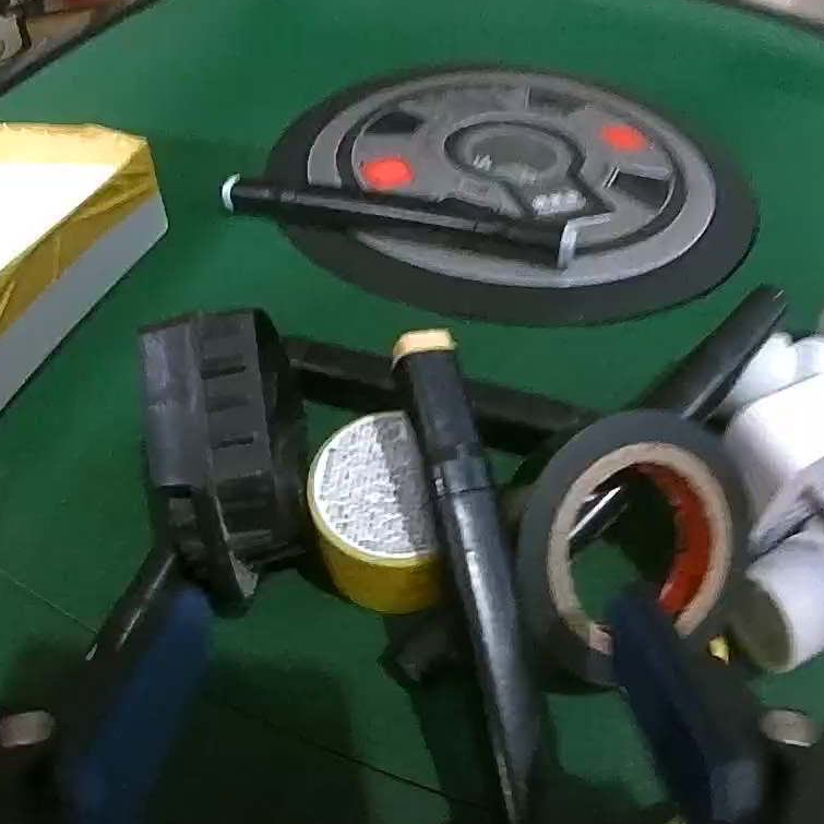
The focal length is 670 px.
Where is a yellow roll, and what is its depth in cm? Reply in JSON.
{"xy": [370, 509], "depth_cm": 14.6}
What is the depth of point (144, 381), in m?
0.138
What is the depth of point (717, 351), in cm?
17.3
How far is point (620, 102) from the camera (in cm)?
34.2
